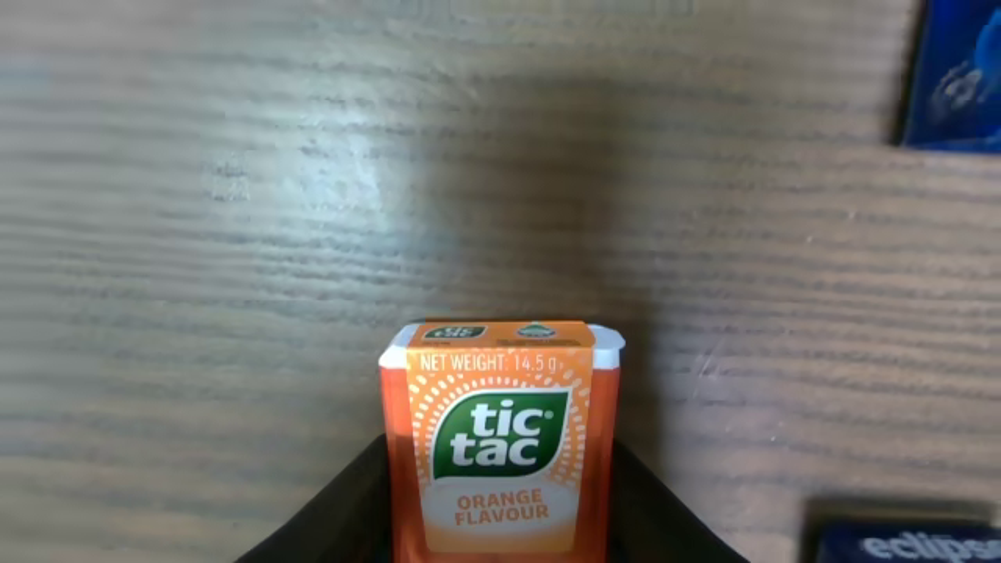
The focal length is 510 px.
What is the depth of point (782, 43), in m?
0.088
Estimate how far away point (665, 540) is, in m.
0.063
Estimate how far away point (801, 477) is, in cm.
10.4
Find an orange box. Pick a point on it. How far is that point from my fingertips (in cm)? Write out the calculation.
Where the fingertips would meet: at (490, 470), depth ≈ 9.6 cm
Orange box: at (498, 388), depth ≈ 7.1 cm
Forward = object depth - fingertip depth = 7.1 - 9.6 = -2.5 cm
Right of the fingertips ≈ 0.1 cm
Down from the fingertips ≈ -2.1 cm
Total distance = sqrt(forward^2 + right^2 + down^2) = sqrt((-2.5)^2 + 0.1^2 + (-2.1)^2) = 3.3 cm
